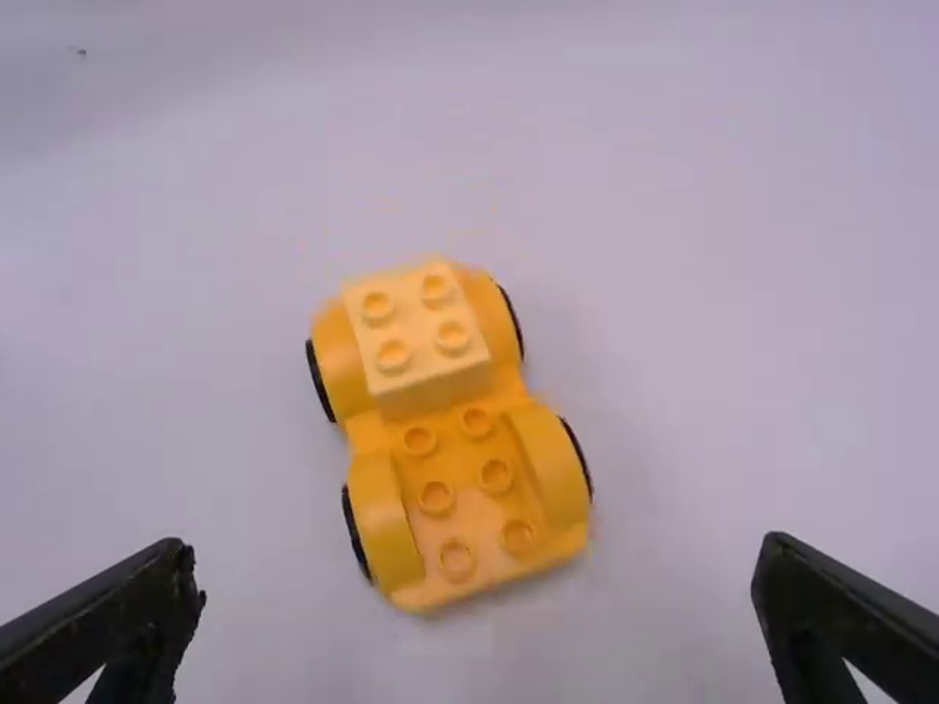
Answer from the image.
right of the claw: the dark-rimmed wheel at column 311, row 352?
No
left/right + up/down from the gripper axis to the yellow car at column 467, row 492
Left by 0.2 centimeters, then down by 2.1 centimeters
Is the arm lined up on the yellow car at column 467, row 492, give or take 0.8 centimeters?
No
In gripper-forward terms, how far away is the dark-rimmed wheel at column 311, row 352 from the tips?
~7.6 centimeters
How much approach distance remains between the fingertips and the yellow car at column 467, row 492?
~4.6 centimeters
